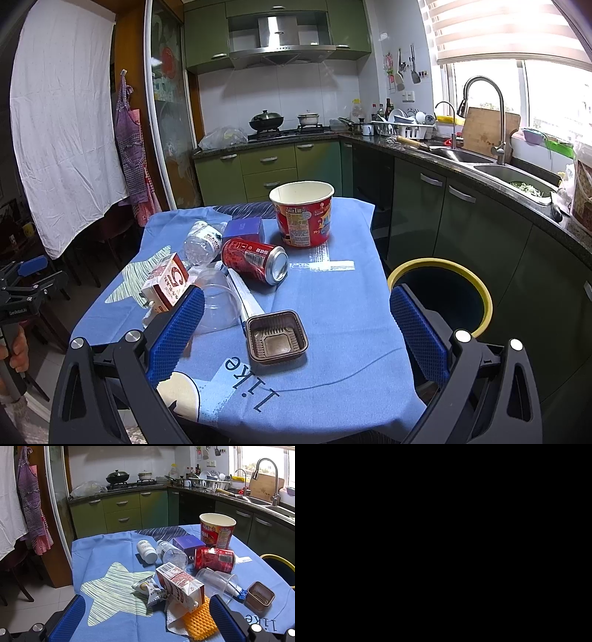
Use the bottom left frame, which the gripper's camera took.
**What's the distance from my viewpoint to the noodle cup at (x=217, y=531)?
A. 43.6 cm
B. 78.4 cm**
A

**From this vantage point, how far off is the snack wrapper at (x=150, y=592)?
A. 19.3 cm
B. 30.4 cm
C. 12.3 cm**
B

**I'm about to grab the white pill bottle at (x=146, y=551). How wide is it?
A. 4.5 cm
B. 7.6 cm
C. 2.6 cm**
A

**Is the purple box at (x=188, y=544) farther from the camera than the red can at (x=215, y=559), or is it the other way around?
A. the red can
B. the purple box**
B

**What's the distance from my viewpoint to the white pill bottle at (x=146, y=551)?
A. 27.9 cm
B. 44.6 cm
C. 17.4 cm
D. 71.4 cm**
B

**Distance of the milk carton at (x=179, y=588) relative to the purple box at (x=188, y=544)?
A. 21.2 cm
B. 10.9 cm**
A

